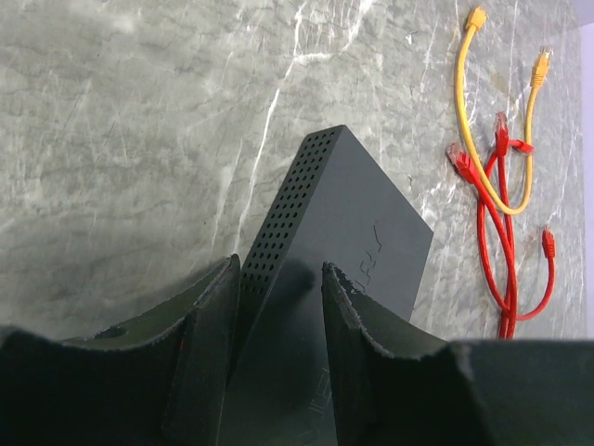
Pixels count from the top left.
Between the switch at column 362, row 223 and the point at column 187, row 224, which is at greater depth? The switch at column 362, row 223.
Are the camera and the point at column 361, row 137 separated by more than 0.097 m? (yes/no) Yes.
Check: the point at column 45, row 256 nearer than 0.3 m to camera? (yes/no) Yes.
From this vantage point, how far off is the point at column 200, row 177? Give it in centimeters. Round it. 15 cm.
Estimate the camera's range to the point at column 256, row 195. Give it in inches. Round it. 7 in.
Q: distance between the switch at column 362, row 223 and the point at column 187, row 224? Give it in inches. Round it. 3 in.
